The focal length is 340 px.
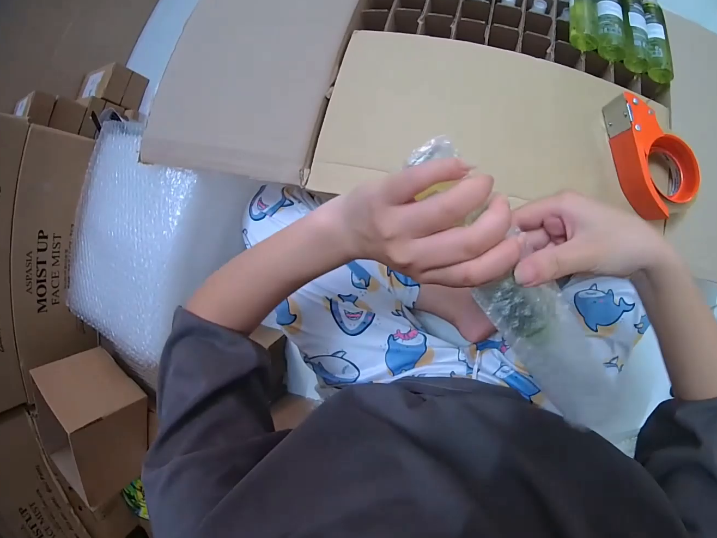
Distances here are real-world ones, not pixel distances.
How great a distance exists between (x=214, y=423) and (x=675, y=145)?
525mm

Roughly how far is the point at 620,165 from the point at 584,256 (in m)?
0.24

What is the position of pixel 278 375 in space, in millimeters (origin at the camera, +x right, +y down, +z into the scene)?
(-163, 205, 629)

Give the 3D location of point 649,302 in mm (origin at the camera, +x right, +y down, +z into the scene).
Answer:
(221, 25, 186)

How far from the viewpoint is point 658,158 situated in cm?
28.1

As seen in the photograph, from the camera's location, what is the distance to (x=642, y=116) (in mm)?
233

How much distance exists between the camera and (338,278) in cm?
44.2

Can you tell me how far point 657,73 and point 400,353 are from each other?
0.55 m

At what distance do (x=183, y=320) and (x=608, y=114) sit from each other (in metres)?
0.51

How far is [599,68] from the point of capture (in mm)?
314

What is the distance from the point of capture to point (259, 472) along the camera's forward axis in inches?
7.60

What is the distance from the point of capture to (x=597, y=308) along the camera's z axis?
381mm

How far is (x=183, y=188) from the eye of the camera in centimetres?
36.5

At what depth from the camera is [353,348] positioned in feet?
1.47

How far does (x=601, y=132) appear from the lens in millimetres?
297

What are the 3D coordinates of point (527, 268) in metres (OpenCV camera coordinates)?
(0.096, -0.001, 0.174)

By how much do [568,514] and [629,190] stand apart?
0.35 m
